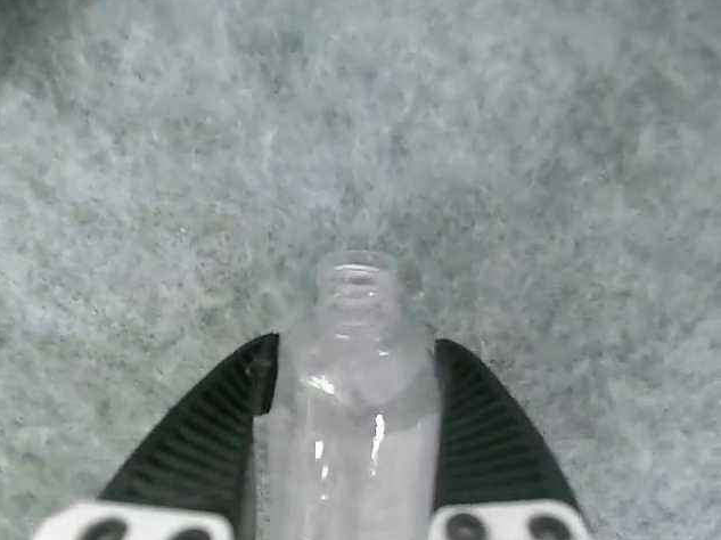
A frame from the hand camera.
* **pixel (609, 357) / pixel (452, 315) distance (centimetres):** 5
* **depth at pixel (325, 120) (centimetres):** 13
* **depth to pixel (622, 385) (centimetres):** 15
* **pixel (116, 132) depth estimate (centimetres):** 13
